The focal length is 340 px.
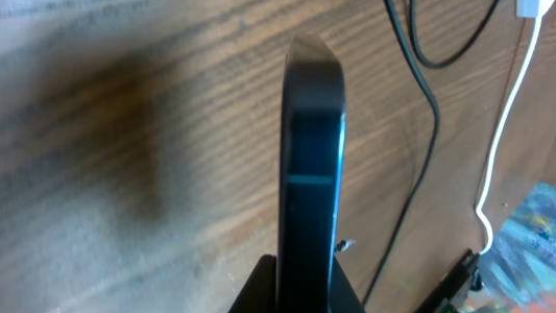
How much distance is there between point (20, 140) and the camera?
0.13 m

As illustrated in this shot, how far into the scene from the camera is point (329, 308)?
0.06 metres

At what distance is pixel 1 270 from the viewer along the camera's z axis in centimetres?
14.0

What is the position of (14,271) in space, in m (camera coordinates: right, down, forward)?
(-0.110, 0.048, 0.143)

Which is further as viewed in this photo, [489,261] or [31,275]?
[489,261]

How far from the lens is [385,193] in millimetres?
328

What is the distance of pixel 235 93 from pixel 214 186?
5.4cm

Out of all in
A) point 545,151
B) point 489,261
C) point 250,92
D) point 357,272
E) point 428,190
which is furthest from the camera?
point 489,261

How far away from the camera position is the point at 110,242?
16.6 centimetres

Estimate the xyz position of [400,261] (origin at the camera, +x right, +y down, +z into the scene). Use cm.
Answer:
(14.8, 12.7, 40.9)

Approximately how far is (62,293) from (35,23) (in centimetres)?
11.9

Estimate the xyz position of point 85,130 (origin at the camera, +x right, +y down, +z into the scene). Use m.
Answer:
(-0.080, -0.011, 0.142)

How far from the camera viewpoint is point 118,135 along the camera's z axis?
0.15m

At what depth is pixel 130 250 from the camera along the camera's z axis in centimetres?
17.5

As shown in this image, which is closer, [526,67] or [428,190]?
[428,190]

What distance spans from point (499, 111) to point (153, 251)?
18.90 inches

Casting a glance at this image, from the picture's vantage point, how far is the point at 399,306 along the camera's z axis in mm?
463

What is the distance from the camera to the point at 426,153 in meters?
0.36

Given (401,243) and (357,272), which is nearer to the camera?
(357,272)

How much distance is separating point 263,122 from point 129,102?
0.08 metres

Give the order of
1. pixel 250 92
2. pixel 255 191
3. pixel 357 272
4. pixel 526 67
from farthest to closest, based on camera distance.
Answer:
pixel 526 67, pixel 357 272, pixel 255 191, pixel 250 92

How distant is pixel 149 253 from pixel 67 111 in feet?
0.28

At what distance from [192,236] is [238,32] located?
0.378 feet
